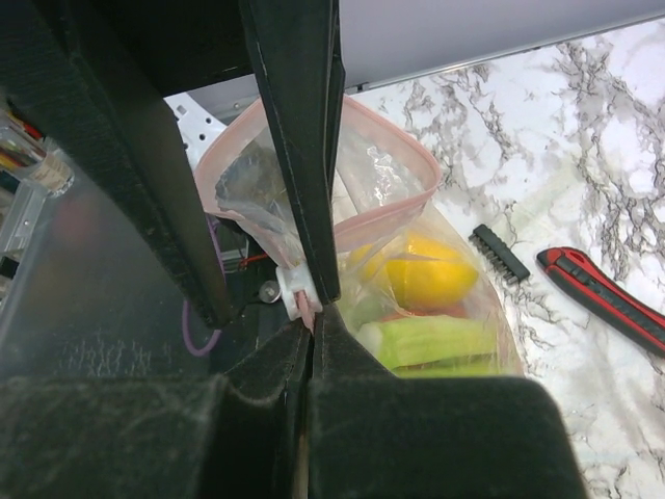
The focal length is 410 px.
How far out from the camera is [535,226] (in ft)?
1.481

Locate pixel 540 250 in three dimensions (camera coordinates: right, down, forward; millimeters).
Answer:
(222, -2, 437)

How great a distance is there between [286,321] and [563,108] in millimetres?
438

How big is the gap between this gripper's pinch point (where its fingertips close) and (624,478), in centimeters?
34.4

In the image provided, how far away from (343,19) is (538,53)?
283 mm

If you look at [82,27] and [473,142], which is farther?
[473,142]

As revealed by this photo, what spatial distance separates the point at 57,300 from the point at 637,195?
77.3 cm

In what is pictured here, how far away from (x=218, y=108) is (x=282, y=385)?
0.728 meters

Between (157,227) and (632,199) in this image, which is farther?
(632,199)

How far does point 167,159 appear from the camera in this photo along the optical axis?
0.339 ft

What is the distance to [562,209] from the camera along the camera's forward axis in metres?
0.452

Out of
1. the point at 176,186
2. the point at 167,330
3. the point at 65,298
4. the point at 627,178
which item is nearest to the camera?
the point at 176,186

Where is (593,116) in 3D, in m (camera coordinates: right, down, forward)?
(0.318, -0.166, 0.496)

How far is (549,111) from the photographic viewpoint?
1.699ft

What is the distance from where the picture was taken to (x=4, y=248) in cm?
69.4

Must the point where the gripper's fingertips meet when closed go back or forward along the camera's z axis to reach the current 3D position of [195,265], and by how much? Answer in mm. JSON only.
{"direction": "back", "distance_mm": 49}

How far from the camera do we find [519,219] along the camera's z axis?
46.0 cm

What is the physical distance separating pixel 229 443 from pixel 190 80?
119 millimetres

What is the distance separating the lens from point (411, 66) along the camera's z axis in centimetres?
65.2

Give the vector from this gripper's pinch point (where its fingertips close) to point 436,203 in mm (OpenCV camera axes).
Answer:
(131, -79, 351)

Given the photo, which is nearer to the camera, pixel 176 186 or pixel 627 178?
pixel 176 186

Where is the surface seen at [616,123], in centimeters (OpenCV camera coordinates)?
(33.7, -15.4, 48.3)

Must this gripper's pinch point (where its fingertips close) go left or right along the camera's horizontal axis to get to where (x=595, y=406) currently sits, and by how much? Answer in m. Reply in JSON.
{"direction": "right", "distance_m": 0.237}

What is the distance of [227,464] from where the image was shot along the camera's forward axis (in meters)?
0.040

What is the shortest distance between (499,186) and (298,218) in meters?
0.446

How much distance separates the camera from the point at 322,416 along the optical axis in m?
0.033

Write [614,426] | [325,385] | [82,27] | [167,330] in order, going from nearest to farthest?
[325,385] → [82,27] → [614,426] → [167,330]
